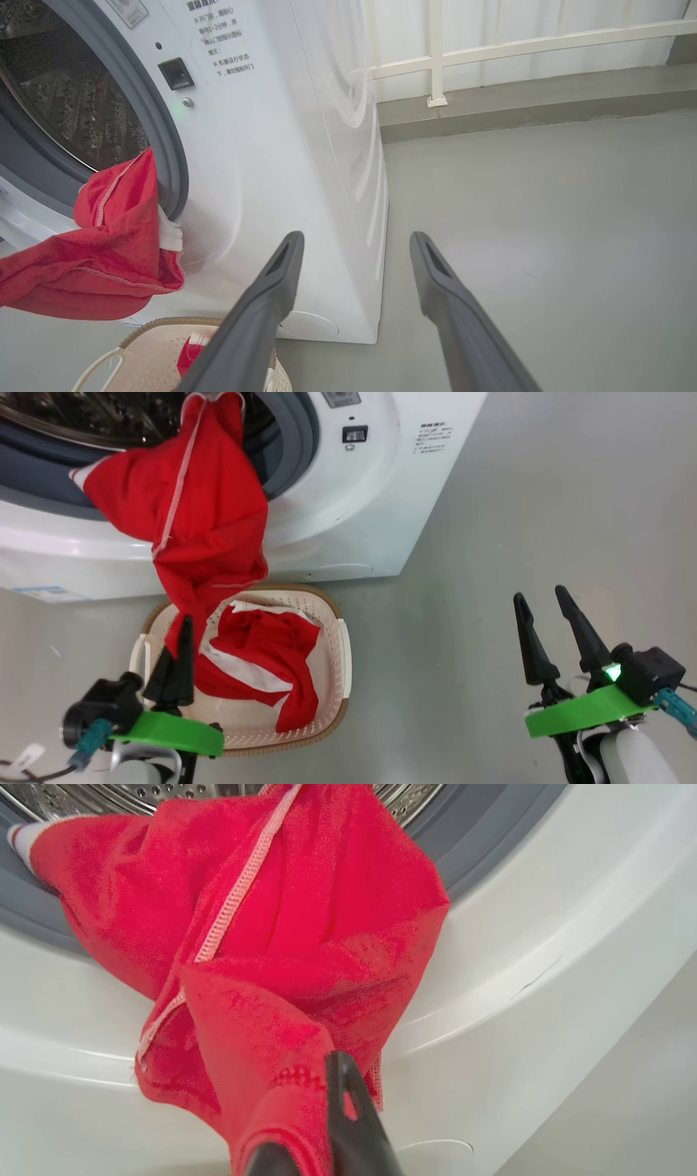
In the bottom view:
The depth at the cloth seen at <302, 901> is 0.218 m.
distance from the cloth seen at <302, 901> to point <417, 1064> is roughly 0.149 m
The distance between the lens and point <89, 989> is 0.241 m.
The z-distance from the camera to point <126, 853> is 0.214 m.
Straight-line distance, point <670, 927> to point <89, 989>: 0.328 m.
Of point <350, 848> and point <566, 1070>, the more remote from the camera is point <566, 1070>.
Comparing point <670, 927> and point <417, 1064>, the more distant object is point <417, 1064>.
The picture puts point <257, 820> at a depth of 0.220 m.
